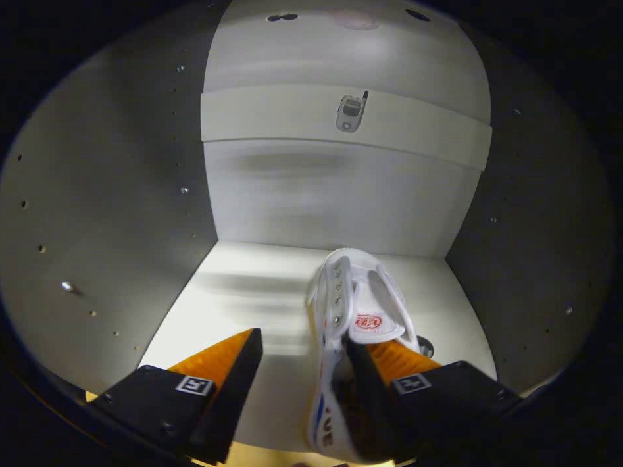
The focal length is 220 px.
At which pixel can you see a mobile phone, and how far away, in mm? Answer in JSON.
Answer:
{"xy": [350, 113], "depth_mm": 186}

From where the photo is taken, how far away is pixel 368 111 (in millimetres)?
182

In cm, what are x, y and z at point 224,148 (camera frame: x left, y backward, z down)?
(9.9, -21.7, -11.3)

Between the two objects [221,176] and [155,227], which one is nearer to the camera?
[155,227]

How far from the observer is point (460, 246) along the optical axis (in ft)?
0.80

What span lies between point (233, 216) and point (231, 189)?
1.70 inches

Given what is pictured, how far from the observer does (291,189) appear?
24.4cm

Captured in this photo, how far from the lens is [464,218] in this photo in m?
0.24

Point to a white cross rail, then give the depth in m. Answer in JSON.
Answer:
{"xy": [275, 114], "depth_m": 0.192}

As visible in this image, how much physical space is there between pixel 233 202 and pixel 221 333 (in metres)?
0.18

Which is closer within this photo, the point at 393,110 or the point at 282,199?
the point at 393,110

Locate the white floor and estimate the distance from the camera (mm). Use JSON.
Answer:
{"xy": [235, 292], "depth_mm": 211}

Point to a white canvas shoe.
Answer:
(364,295)

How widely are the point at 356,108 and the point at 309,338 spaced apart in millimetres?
256

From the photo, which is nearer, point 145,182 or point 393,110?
point 145,182

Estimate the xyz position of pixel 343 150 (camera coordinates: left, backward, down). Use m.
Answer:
(-0.034, -0.211, -0.101)

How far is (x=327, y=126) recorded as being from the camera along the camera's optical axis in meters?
0.20

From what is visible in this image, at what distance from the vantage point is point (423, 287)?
0.762ft

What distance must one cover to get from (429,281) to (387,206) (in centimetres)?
12.3

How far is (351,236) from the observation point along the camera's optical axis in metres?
0.27

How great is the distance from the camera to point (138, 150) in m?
0.12
